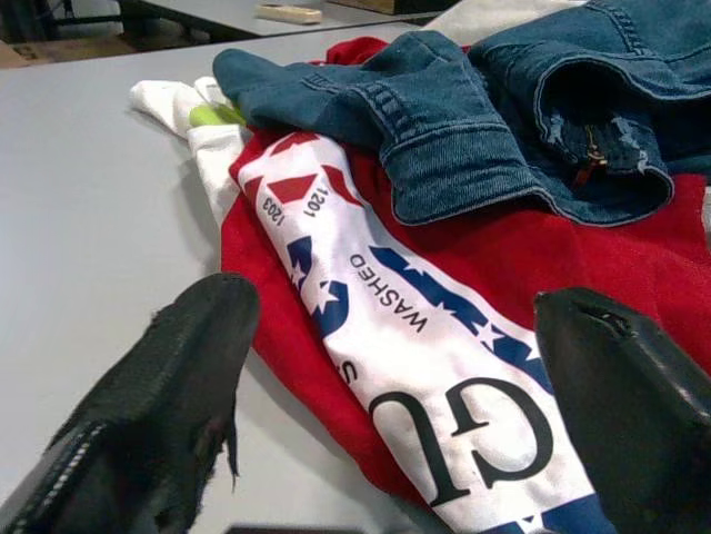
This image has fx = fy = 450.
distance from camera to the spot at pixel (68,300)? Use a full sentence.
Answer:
Along the camera's viewing axis, the spot at pixel (68,300) is 213 mm out.
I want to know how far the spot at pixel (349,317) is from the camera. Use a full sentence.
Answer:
The spot at pixel (349,317) has a depth from the camera of 174 mm.
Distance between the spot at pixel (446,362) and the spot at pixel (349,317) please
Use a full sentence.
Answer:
The spot at pixel (446,362) and the spot at pixel (349,317) are 40 mm apart.
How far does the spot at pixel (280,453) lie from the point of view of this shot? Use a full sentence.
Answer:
The distance between the camera and the spot at pixel (280,453) comes out to 157 mm.
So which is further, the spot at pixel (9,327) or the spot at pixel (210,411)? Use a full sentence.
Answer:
Of the spot at pixel (9,327) and the spot at pixel (210,411), the more remote from the camera is the spot at pixel (9,327).
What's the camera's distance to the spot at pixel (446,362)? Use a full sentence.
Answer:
In camera coordinates, the spot at pixel (446,362) has a depth of 163 mm.
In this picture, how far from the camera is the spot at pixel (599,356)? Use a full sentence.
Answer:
From the lens, the spot at pixel (599,356) is about 75 mm away.
